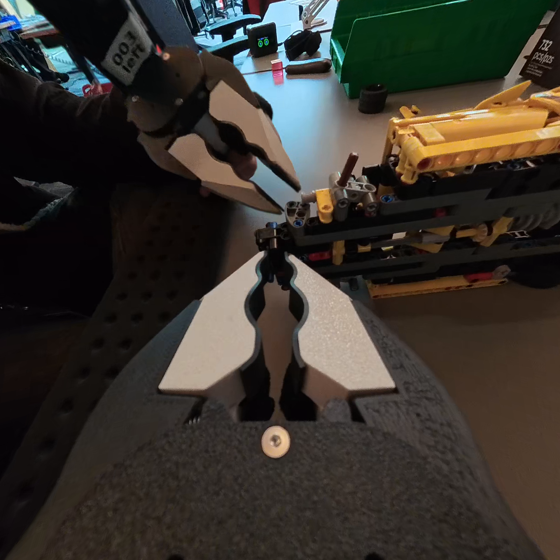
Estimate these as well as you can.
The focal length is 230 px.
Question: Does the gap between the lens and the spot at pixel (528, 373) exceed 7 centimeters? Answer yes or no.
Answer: yes

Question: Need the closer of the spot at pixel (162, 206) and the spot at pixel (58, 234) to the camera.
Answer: The spot at pixel (162, 206) sits closer.

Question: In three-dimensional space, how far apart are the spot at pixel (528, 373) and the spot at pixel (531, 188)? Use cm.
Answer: Approximately 11.8 centimeters.

